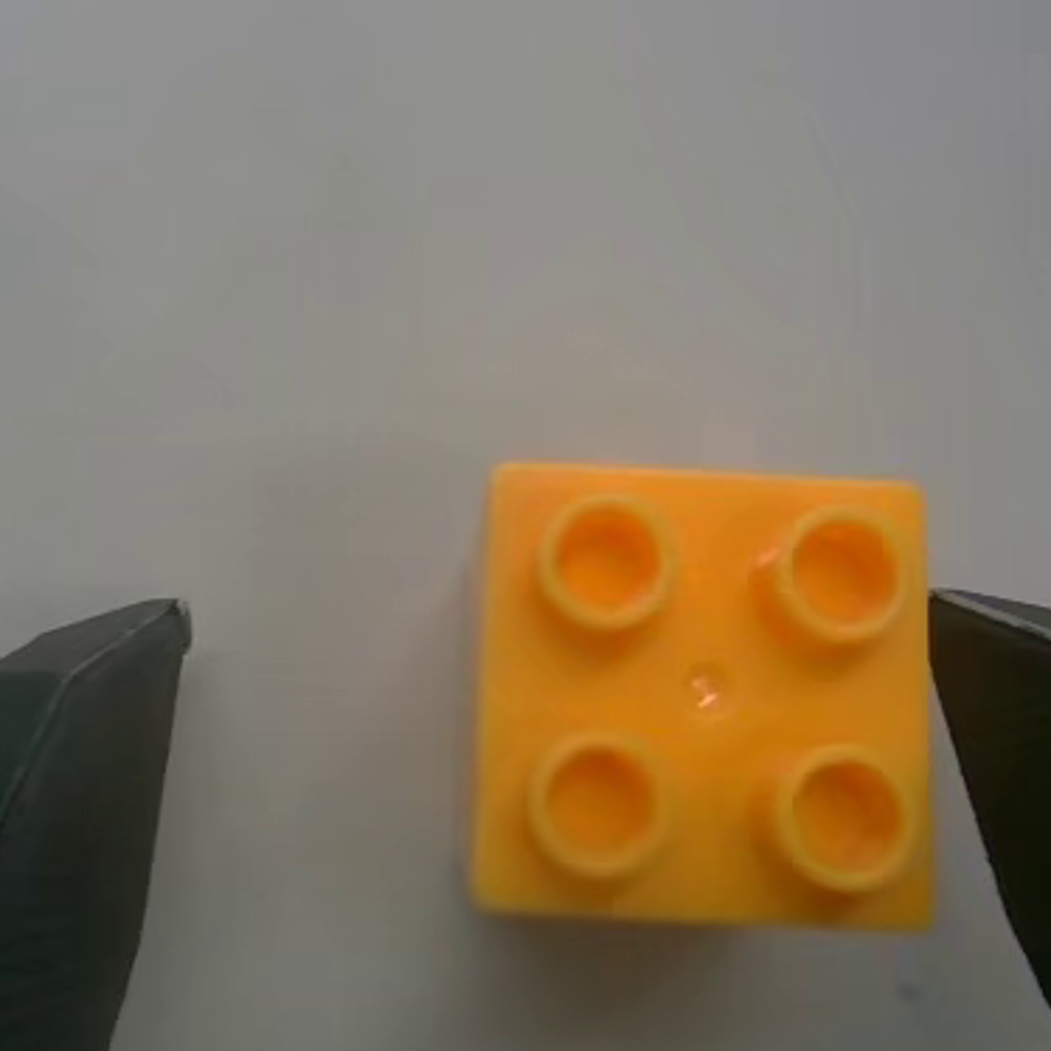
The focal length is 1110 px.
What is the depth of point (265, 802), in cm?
10.8
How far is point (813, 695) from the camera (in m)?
0.084
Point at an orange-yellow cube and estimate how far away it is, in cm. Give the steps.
Position in the image: (703, 737)
Edges: (482, 687), (928, 706)
Apparent size = sqrt((928 - 482)^2 + (706 - 687)^2) = 446 px
Physical size: about 3.4 cm
Depth = focal length * physical size / apparent size = 1110 * 3.4 / 446 = 8.5 cm
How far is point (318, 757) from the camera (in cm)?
10.9
